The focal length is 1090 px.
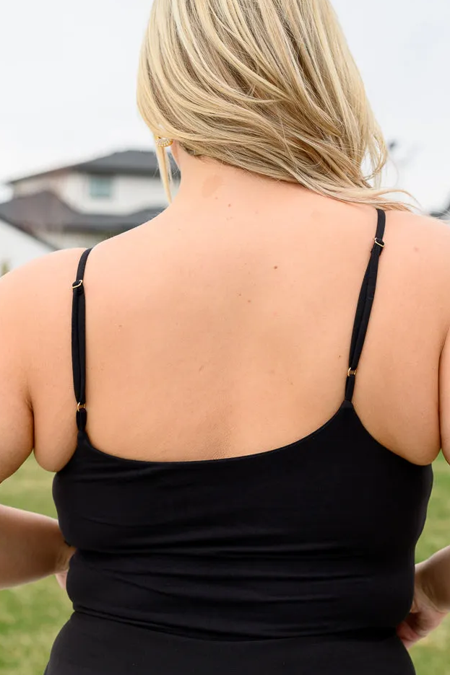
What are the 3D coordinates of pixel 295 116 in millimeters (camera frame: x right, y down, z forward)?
(69, -216, 1085)

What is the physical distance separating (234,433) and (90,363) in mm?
156

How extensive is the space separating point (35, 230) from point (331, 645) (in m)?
40.2

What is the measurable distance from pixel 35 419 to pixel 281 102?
0.40 metres

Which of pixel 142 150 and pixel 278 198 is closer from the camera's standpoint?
pixel 278 198

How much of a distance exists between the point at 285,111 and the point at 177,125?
113 millimetres

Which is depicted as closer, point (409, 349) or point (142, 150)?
point (409, 349)

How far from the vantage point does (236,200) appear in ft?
3.57

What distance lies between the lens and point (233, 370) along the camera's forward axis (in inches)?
41.4

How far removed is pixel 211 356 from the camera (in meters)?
1.05

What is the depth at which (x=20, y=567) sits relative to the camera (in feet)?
4.39

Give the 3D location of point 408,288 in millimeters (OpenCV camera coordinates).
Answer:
(174, -47, 1037)

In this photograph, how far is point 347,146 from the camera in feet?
3.69

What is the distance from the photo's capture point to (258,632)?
3.43ft

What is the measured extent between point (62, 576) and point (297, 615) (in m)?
0.41

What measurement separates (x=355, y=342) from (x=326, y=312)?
0.13ft

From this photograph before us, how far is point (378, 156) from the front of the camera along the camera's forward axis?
3.78ft

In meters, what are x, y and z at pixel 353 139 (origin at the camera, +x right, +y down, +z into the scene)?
(0.13, -0.20, 1.12)

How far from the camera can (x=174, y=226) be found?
1084 mm

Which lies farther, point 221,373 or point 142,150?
point 142,150

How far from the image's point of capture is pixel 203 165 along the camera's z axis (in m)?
1.12
